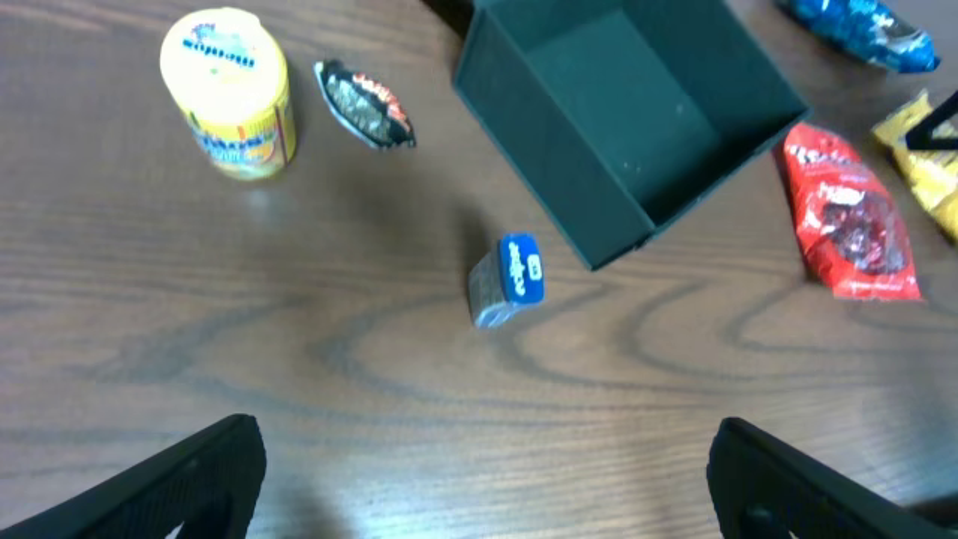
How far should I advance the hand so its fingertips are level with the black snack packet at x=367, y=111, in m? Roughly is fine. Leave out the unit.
0.27

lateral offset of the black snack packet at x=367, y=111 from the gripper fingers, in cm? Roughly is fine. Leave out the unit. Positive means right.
-8

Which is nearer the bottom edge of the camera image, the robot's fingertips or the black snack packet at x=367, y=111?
the robot's fingertips

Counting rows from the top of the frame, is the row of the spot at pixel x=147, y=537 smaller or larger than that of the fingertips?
larger

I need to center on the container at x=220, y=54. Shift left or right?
left

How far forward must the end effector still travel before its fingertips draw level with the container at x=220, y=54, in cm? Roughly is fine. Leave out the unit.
18

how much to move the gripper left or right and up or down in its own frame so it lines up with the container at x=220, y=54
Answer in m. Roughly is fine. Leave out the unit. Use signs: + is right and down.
-0.12, -0.06

